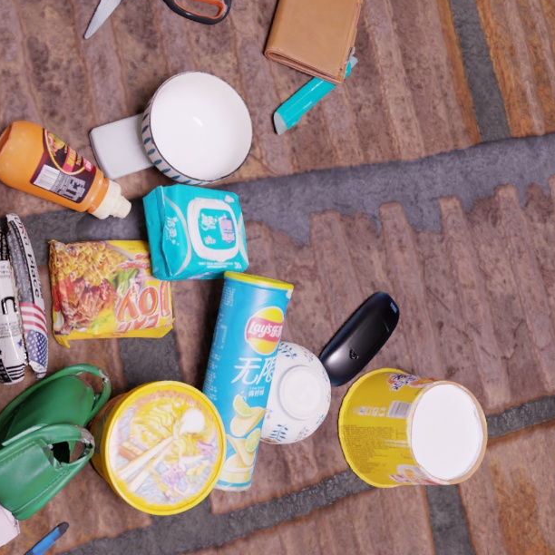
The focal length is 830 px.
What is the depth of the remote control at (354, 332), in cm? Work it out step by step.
Opposite edges: (394, 301), (328, 376)
Physical size across the line of sight ≈ 11.7 cm
Size in pixels = √((394 - 328)² + (376 - 301)²) = 100 px
Depth = focal length × physical size / size in pixels = 830 × 11.7 / 100 = 97.1 cm
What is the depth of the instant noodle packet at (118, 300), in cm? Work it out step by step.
Opposite edges: (51, 293), (171, 293)
Physical size across the line of sight ≈ 12.3 cm
Size in pixels = 171 - 51 = 120 px
Depth = focal length × physical size / size in pixels = 830 × 12.3 / 120 = 85.1 cm
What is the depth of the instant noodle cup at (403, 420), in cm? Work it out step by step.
Opposite edges: (338, 427), (486, 427)
Physical size across the line of sight ≈ 16.6 cm
Size in pixels = 486 - 338 = 148 px
Depth = focal length × physical size / size in pixels = 830 × 16.6 / 148 = 93.1 cm
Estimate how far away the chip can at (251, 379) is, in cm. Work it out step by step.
Opposite edges: (259, 276), (218, 489)
Physical size across the line of sight ≈ 22.0 cm
Size in pixels = √((259 - 218)² + (489 - 276)²) = 217 px
Depth = focal length × physical size / size in pixels = 830 × 22.0 / 217 = 84.1 cm
